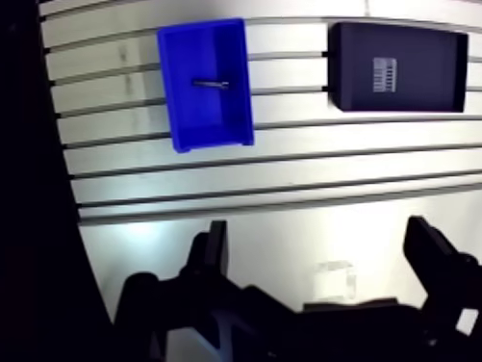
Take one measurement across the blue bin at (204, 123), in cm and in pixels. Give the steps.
Actual size ≈ 10.2 cm
Opposite edges: (164, 90), (249, 80)
Size in the image = √((249 - 164)² + (90 - 80)²) = 86 px
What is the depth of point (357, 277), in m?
0.63
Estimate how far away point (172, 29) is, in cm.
39.4
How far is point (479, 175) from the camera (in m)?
0.58
